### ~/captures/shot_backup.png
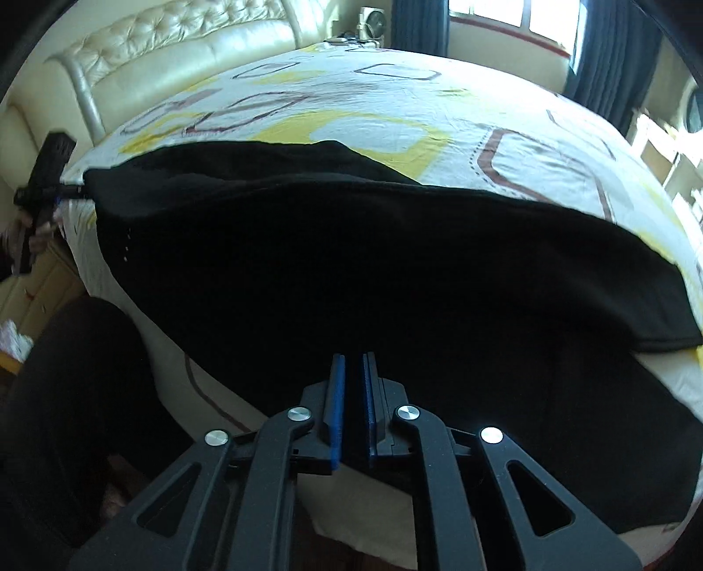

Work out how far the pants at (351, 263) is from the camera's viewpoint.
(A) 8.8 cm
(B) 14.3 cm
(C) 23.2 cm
(B) 14.3 cm
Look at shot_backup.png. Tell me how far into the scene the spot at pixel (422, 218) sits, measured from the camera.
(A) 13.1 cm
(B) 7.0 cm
(A) 13.1 cm
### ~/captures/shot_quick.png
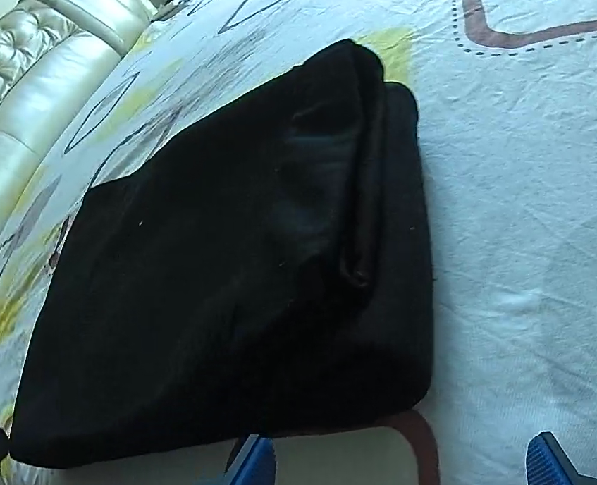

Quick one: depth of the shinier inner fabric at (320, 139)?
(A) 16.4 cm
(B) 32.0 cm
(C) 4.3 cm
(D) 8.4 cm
(A) 16.4 cm
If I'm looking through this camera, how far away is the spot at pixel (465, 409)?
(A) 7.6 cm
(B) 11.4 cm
(B) 11.4 cm
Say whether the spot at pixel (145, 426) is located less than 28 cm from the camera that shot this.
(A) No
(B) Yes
(B) Yes
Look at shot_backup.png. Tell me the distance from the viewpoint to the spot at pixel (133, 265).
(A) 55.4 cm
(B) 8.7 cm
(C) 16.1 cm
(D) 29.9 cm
(C) 16.1 cm
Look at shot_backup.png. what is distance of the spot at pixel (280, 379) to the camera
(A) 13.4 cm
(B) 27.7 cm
(A) 13.4 cm
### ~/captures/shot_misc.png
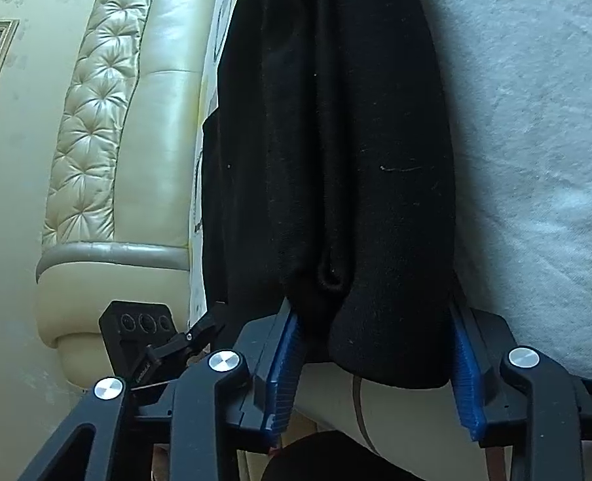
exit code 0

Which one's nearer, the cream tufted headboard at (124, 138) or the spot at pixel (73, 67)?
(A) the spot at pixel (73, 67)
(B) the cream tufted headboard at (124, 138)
(B) the cream tufted headboard at (124, 138)
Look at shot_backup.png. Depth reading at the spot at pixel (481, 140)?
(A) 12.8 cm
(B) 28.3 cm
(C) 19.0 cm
(B) 28.3 cm
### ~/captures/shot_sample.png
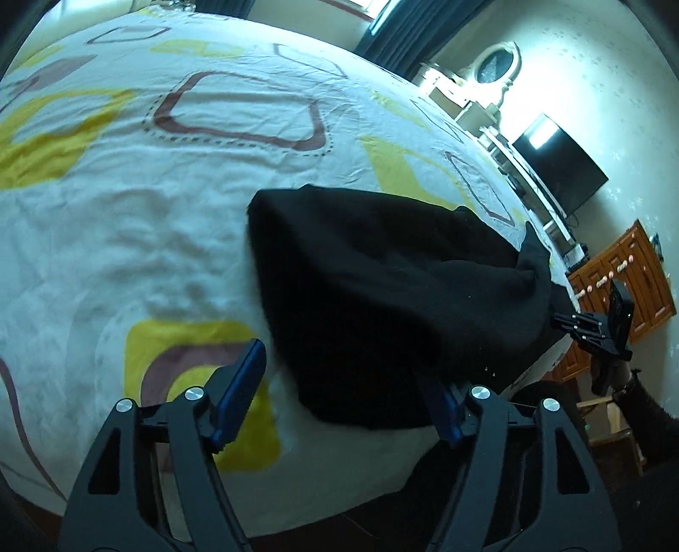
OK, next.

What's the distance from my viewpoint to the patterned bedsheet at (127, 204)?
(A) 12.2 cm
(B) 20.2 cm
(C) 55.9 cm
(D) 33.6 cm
(A) 12.2 cm
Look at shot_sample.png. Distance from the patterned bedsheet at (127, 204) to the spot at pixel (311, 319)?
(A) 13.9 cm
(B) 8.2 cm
(A) 13.9 cm
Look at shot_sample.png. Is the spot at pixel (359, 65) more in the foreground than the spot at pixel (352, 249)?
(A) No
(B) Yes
(A) No
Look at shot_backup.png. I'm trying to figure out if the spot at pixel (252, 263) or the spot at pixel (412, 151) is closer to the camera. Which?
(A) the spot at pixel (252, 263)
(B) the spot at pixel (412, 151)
(A) the spot at pixel (252, 263)
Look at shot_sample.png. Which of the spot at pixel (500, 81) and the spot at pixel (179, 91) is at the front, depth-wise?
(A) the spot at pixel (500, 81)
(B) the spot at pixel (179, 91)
(B) the spot at pixel (179, 91)
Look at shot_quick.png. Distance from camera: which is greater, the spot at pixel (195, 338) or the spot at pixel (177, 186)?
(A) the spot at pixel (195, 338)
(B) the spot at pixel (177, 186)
(B) the spot at pixel (177, 186)
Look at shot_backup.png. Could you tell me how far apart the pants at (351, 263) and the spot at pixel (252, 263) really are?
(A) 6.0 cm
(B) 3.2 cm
(A) 6.0 cm
